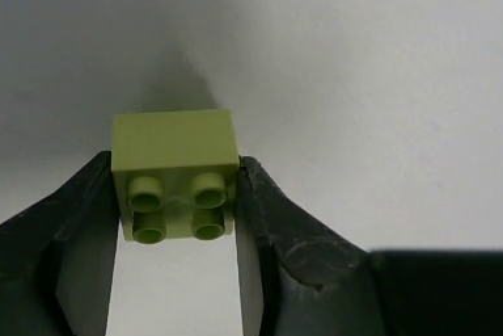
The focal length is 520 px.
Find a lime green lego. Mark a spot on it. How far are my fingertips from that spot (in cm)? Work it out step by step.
Where the fingertips would meet: pixel (178, 166), depth ≈ 14.9 cm
Lime green lego: pixel (173, 159), depth ≈ 13.1 cm
Ahead = object depth - fingertip depth = 13.1 - 14.9 = -1.8 cm
Right of the fingertips ≈ -0.1 cm
Down from the fingertips ≈ -0.4 cm
Total distance = √(ahead² + right² + down²) = √((-1.8)² + (-0.1)² + (-0.4)²) = 1.8 cm
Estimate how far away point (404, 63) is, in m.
0.156
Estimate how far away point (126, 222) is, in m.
0.143
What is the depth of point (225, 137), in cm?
13.6
